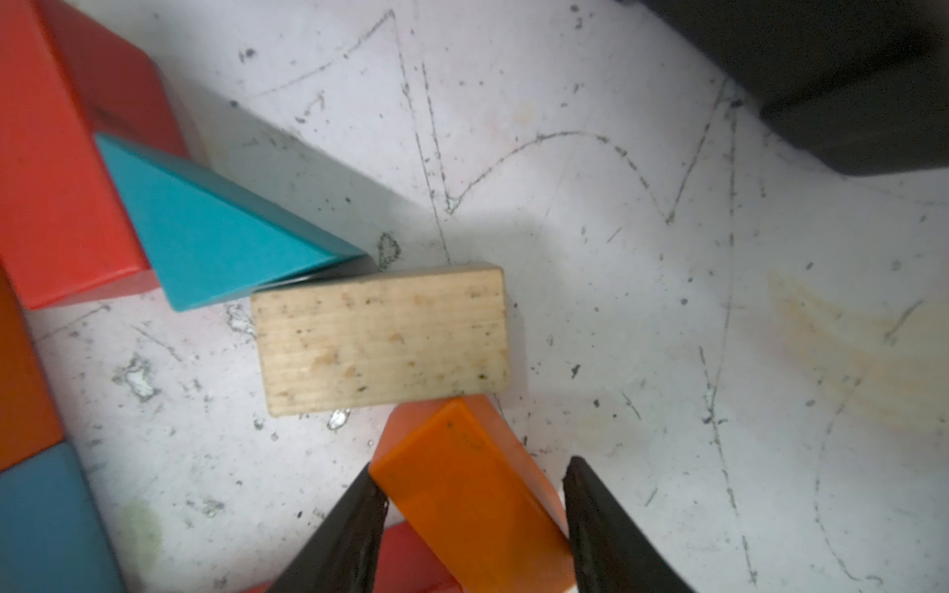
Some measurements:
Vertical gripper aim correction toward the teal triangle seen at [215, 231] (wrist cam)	Up
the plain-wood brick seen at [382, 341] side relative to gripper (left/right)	Left
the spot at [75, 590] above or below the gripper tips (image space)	Below
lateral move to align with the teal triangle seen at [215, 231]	Left: 0.058 m
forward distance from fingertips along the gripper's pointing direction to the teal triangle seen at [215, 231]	0.009 m
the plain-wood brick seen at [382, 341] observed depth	0.080 m
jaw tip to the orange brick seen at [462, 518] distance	0.010 m
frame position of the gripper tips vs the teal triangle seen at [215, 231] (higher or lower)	Lower
